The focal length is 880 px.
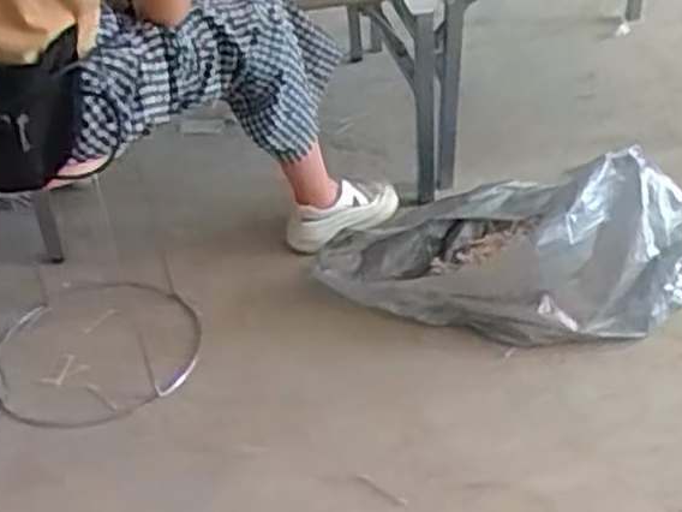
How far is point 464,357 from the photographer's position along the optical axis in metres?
1.390

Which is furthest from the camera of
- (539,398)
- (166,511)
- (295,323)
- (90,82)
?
(295,323)

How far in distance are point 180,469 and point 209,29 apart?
61.5 cm

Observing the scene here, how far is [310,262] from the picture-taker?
1617 millimetres

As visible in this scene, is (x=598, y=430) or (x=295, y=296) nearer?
(x=598, y=430)

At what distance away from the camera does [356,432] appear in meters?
1.263

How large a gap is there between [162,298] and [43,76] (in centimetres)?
65.4

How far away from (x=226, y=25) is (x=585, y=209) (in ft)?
1.970

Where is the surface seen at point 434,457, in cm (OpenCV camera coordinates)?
(12.9, 27.8, 122.4)

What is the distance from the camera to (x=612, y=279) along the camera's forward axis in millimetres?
1406

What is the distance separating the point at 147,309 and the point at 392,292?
427 millimetres

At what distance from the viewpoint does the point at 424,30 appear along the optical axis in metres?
1.518

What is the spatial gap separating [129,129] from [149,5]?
1.217 ft

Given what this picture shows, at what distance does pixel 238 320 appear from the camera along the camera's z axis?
1.539 m

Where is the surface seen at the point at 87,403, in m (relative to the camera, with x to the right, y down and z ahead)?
(-0.395, 0.229, 1.366)

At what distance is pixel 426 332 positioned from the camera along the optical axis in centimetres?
143.9

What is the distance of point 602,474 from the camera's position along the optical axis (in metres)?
1.200

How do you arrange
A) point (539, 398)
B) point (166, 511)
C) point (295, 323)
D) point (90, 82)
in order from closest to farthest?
point (90, 82)
point (166, 511)
point (539, 398)
point (295, 323)

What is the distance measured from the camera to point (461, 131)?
184.8cm

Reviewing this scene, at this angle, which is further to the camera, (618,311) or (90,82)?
(618,311)

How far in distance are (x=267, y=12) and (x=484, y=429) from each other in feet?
2.249

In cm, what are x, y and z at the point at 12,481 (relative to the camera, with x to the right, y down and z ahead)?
(-46.8, 32.1, 124.8)

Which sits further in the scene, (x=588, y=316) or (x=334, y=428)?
(x=588, y=316)
